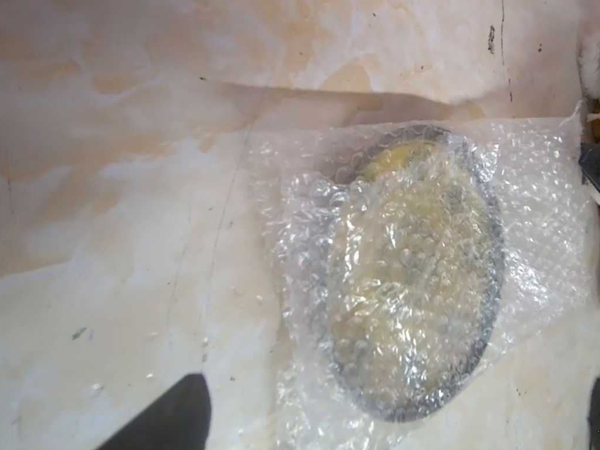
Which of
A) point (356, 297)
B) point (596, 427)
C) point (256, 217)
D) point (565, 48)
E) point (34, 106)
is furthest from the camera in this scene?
point (565, 48)

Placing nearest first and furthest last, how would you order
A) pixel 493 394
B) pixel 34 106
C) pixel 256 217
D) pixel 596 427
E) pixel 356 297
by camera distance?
pixel 596 427 < pixel 34 106 < pixel 256 217 < pixel 356 297 < pixel 493 394

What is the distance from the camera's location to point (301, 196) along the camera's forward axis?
195 mm

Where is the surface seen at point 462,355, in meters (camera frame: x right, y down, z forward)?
(0.111, 0.083, 0.260)

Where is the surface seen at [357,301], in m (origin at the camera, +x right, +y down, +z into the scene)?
(0.032, 0.038, 0.214)

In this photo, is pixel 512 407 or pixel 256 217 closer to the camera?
pixel 256 217

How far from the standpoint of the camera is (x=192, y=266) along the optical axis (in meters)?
0.173

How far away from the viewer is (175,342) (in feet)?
0.566

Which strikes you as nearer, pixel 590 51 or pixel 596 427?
pixel 596 427

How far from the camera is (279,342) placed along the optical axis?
0.193 m

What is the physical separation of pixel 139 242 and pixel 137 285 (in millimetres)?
14

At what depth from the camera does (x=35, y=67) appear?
147 millimetres

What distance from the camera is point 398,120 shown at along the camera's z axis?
8.82 inches

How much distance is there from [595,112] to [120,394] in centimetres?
45.2

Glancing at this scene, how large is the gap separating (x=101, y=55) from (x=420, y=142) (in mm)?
163

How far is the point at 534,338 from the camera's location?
309 mm

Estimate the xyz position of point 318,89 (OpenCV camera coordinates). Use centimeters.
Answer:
(1.0, -6.4, 19.7)

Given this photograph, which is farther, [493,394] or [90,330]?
[493,394]

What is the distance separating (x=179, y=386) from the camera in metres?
0.102

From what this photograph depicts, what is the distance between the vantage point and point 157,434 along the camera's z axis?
92 millimetres

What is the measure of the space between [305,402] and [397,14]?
20.5 centimetres

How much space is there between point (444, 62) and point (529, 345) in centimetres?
22.8

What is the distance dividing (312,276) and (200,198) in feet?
0.205
